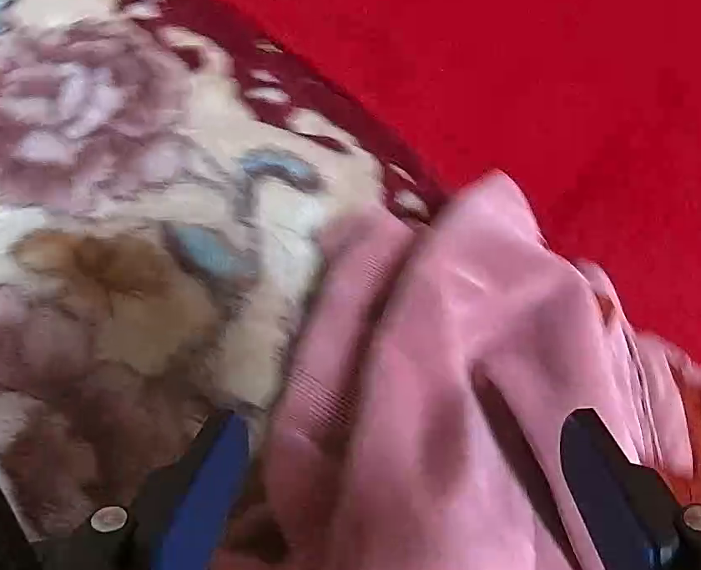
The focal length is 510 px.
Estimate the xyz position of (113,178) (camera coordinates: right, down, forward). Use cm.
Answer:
(-9.3, -4.1, 18.2)

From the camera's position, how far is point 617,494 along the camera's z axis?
0.076 metres

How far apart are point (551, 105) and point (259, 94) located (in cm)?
21.9

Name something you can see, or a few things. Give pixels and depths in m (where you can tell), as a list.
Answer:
- pink garment (420,417)
- floral blanket (10,175): 0.157 m

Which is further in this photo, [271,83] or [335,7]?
[335,7]

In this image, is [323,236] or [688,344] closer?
[323,236]

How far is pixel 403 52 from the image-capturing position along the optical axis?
0.327 m

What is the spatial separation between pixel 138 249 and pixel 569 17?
0.343m

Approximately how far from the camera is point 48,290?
148mm

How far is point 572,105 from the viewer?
347 millimetres

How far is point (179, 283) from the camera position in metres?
0.175

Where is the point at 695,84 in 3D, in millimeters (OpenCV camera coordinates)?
(292, -174, 342)

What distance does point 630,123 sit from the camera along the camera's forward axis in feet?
1.154

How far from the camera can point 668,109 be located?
0.349 meters

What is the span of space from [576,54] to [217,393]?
347mm

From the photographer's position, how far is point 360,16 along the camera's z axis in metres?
0.318

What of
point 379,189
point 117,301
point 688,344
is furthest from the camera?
point 688,344

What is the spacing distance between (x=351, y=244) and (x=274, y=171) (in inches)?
1.99
